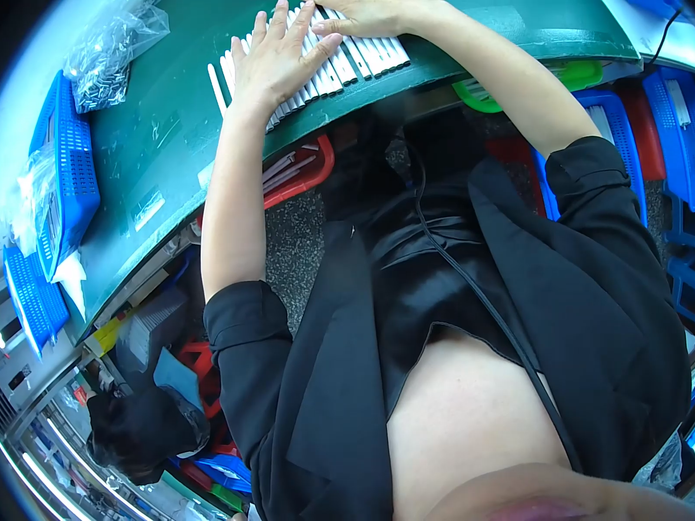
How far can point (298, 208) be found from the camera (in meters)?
1.152

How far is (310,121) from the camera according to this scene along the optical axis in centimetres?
28.2

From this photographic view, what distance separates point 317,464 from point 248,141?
286 mm

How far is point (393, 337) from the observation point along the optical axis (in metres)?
0.193

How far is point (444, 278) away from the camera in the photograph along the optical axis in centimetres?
22.4

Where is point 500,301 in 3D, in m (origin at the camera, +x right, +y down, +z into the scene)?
(0.116, 0.031, 0.179)

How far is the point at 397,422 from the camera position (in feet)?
0.486

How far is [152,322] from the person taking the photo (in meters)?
1.171

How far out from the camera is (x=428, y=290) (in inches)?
8.66

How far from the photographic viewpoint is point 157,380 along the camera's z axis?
1193 millimetres

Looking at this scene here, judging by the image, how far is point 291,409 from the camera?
0.183 meters

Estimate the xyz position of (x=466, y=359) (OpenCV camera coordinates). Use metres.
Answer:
(0.079, 0.067, 0.158)

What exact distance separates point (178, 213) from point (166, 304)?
4.071ft

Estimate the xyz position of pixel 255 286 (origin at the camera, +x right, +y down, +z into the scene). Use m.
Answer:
(-0.098, 0.027, 0.273)
